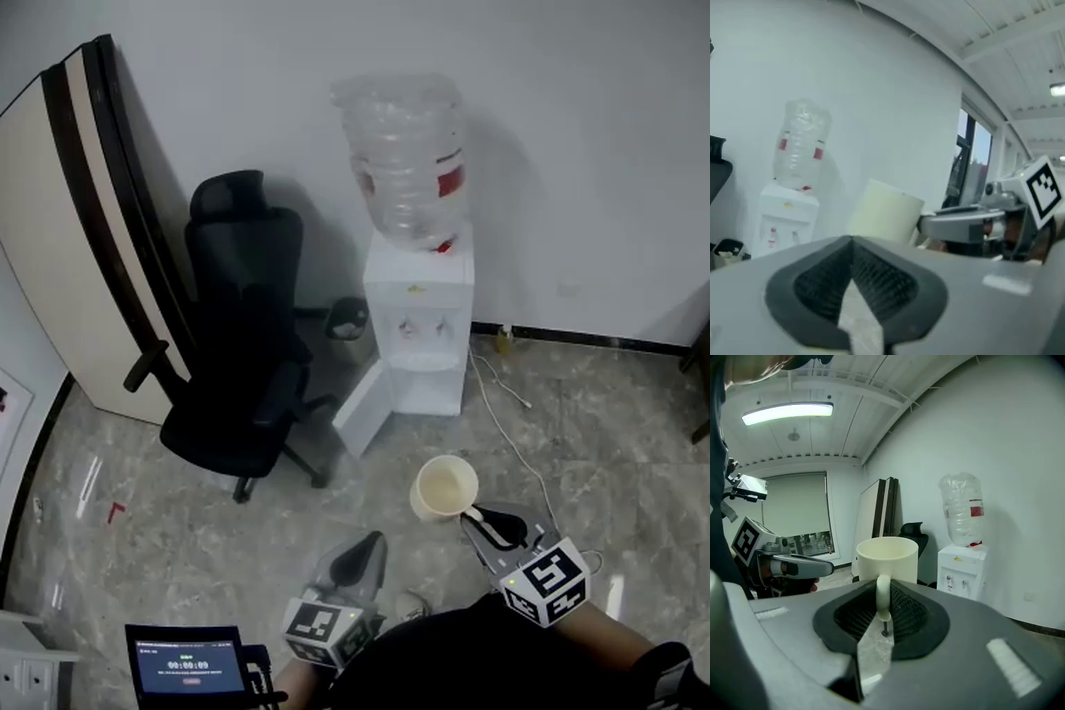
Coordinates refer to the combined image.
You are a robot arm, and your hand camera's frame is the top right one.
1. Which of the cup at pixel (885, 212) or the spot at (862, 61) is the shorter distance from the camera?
The cup at pixel (885, 212).
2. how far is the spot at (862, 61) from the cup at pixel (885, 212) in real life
1411 millimeters.
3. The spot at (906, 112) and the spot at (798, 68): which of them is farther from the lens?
The spot at (906, 112).
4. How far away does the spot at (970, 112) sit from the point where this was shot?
2378 millimeters.
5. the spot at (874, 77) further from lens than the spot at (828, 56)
Yes.
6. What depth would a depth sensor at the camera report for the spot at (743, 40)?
520 millimeters.
